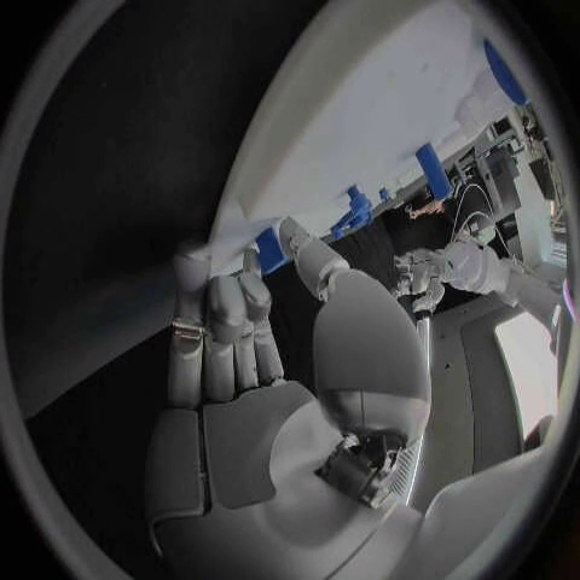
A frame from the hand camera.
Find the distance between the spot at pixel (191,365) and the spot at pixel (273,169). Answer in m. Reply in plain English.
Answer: About 0.083 m, straight-line.
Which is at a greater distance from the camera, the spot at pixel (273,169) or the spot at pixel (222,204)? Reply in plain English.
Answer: The spot at pixel (222,204), I'd say.
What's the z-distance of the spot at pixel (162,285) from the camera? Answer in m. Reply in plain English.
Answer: It's 0.113 m away.
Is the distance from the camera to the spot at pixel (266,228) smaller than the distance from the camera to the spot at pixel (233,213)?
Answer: no
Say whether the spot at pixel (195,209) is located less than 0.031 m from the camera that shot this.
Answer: no
